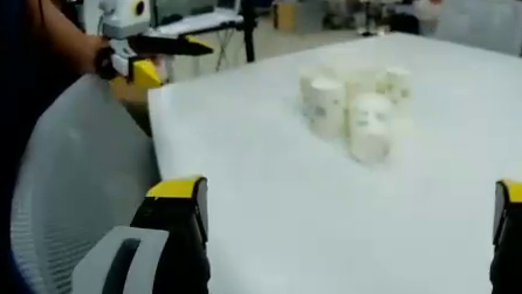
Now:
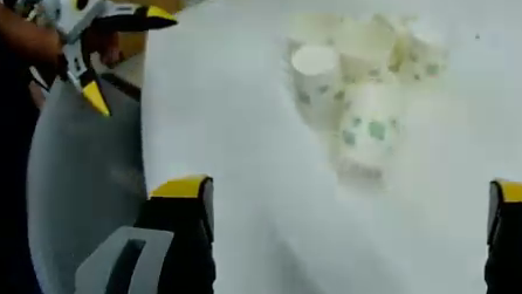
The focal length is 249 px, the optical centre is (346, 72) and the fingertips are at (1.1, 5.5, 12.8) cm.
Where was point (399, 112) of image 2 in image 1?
[389, 117]
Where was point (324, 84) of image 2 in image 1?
[335, 98]
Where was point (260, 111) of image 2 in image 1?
[277, 133]
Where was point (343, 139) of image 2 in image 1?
[357, 125]
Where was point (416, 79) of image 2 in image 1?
[393, 102]
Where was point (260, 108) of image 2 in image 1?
[276, 132]
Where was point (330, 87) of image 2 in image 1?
[339, 101]
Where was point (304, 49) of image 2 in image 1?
[316, 80]
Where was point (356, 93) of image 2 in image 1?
[359, 100]
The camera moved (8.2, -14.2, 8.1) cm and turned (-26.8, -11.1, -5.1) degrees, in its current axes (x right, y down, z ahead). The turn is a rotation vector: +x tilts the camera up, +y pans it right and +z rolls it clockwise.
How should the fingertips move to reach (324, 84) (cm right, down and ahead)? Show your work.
Match in image 1: (335, 98)
Lens distortion: small
Without the rotation = (335, 98) rotated by (26.8, 11.1, 5.1) degrees = (388, -22)
Parallax in y = -22 − 84 = -106 px
Pixels from centre = -22 − 72 = -94 px
Depth = (focal length × move down − pixels from centre × move ahead) ÷ parallax = (249 × (-14.2) − (-94) × 8.1) ÷ (-106) = (-3535.8 − (-761.4)) ÷ (-106) = -2774.4 ÷ (-106) = 26.2 cm
Right of the camera = (x − centre x) × depth ÷ focal length = (324 − 346) × 26.2 ÷ 249 = -2.3 cm
Down from the camera = (y − centre y) × depth ÷ focal length = (84 − 72) × 26.2 ÷ 249 = 1.3 cm
From the fingertips = (right, down, depth) − fingertips = (-2.3, 1.3, 26.2) − (1.1, 5.5, 12.8) = (-3.4, -4.2, 13.4) cm
Would closing now pinch that exact spot? no
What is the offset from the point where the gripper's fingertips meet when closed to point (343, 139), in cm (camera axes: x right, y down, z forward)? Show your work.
Match in image 1: (357, 125)
Lens distortion: small
Without the rotation = (357, 125) rotated by (26.8, 11.1, 5.1) degrees = (408, 9)
Parallax in y = 9 − 139 = -130 px
Pixels from centre = 9 − 72 = -63 px
Depth = (focal length × move down − pixels from centre × move ahead) ÷ parallax = (249 × (-14.2) − (-63) × 8.1) ÷ (-130) = (-3535.8 − (-510.3)) ÷ (-130) = -3025.5 ÷ (-130) = 23.3 cm
Right of the camera ≈ -0.3 cm
Down from the camera ≈ 6.5 cm
From the fingertips = (right, down, depth) − fingertips = (-0.3, 6.5, 23.3) − (1.1, 5.5, 12.8) = (-1.4, 1.0, 10.5) cm
Would closing now pinch that exact spot? no
